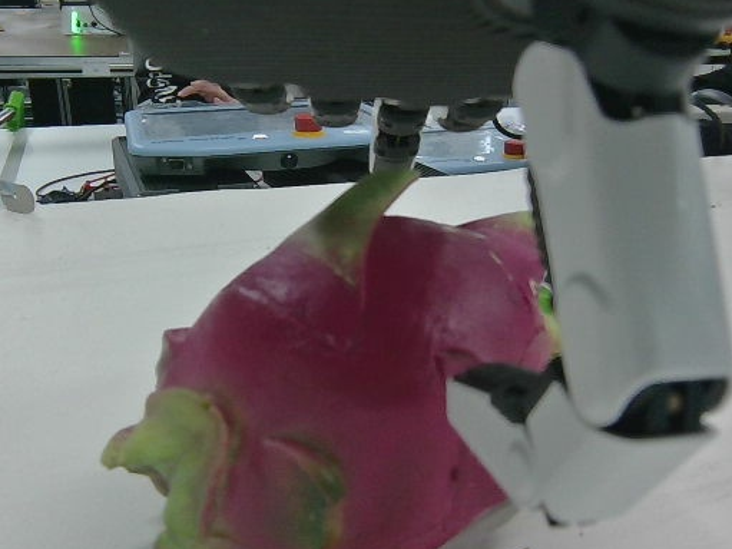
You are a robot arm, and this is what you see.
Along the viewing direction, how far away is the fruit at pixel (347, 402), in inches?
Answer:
6.0
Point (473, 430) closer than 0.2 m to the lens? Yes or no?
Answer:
Yes.
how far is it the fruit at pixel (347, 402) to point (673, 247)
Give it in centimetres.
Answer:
9.3
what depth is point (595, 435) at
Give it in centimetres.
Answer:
8.1
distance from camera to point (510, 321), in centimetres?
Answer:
17.9
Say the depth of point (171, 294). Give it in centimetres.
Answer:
37.1
